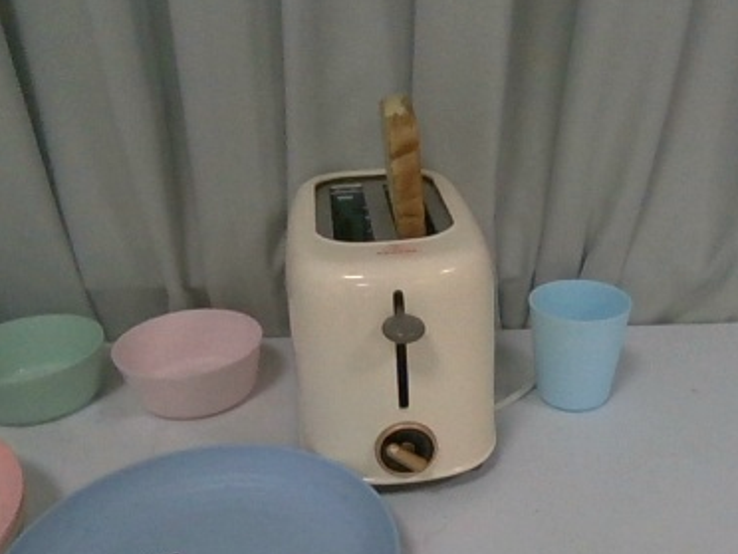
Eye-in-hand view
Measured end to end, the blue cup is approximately 10.4 centimetres.
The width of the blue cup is 6.4 centimetres.
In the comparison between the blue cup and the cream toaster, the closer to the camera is the cream toaster.
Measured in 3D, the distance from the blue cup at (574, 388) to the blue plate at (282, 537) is 24.9 centimetres.
